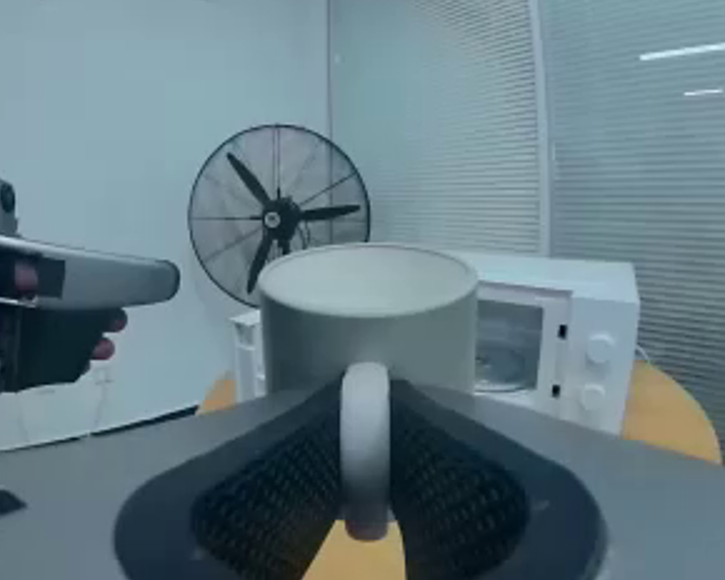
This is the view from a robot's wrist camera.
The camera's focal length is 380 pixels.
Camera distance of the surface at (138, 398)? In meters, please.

Maybe 1.659 m.

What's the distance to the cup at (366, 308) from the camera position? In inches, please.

4.7 in, roughly.

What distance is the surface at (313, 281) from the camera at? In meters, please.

I'd estimate 0.134 m.

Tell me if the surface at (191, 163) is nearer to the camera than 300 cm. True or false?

True

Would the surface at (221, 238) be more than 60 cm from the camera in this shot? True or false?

True

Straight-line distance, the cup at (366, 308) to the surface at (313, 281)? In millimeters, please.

Somewhere around 25 mm.

